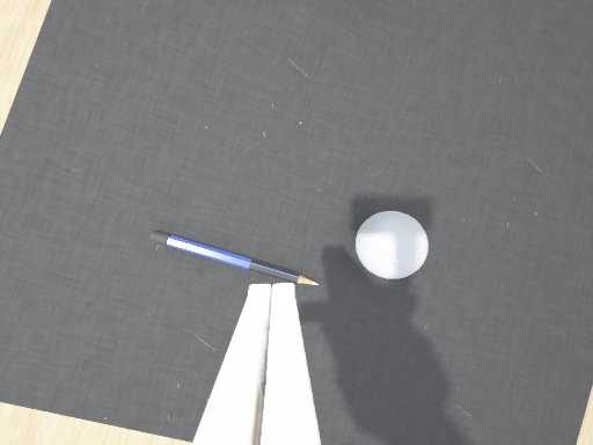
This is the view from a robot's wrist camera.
[request] What's the range from the camera to the ball (meters)? Return JSON.
[reply] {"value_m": 0.182}
[request] What's the range from the camera to the spot at (114, 150) (meters)? Return JSON.
[reply] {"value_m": 0.208}
[request] What's the range from the camera to the spot at (568, 296) (meters)? Return JSON.
[reply] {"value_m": 0.264}
[request] What's the range from the camera to the pencil (meters)? Return JSON.
[reply] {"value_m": 0.212}
